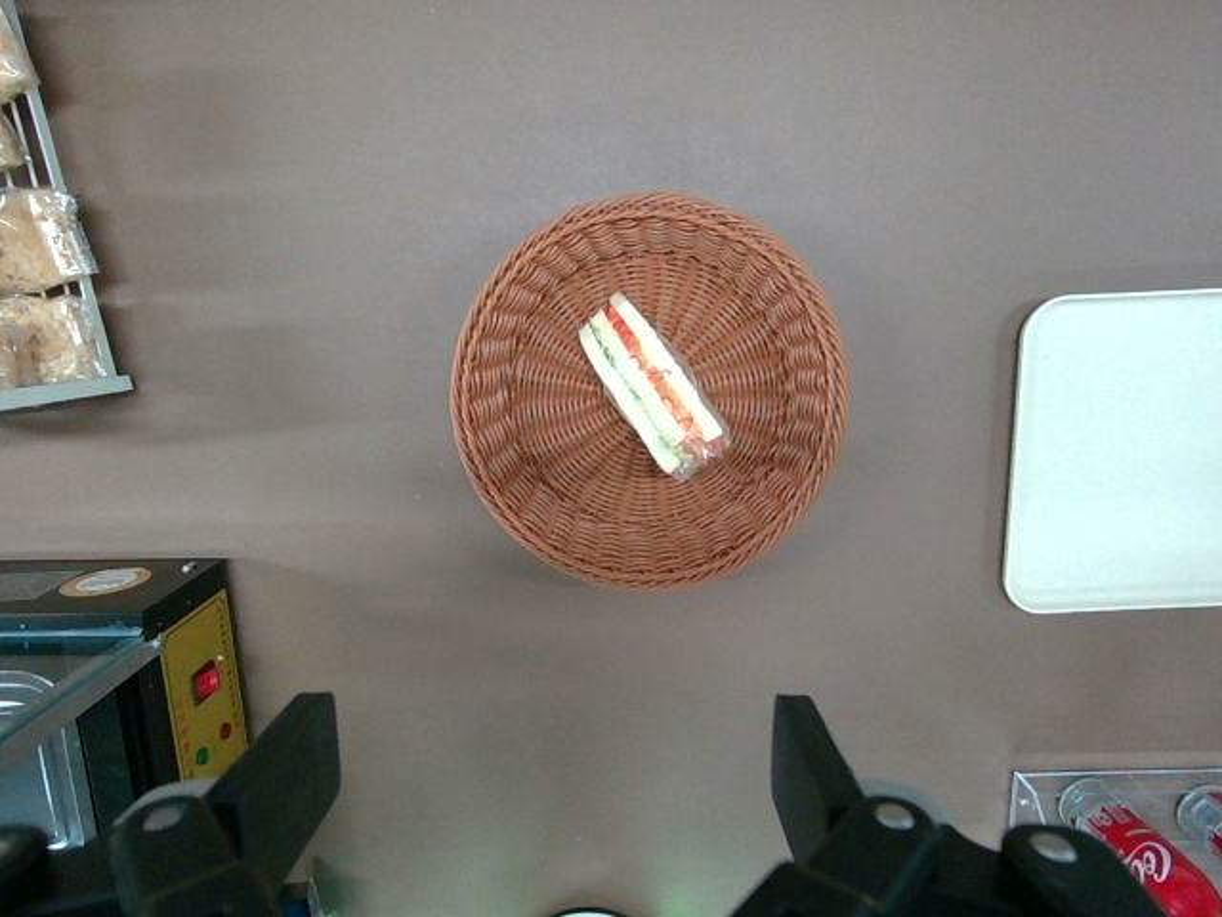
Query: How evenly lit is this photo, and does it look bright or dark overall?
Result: Fairly even, moderately bright
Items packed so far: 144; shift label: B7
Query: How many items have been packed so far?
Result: 144 items
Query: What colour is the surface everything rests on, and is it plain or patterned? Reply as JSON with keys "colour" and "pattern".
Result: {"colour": "greyish brown", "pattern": "plain"}
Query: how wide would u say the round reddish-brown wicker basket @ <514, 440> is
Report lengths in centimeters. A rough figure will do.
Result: approximately 29 cm
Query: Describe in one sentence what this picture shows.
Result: Seen from above, a wrapped sandwich lies in a round wicker basket on a plain surface, with a pale tray, a rack of wrapped food, a black and yellow appliance and red-labelled bottles around the edges, and black gripper fingers at the bottom.
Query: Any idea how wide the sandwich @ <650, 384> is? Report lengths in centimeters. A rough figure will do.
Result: approximately 5 cm
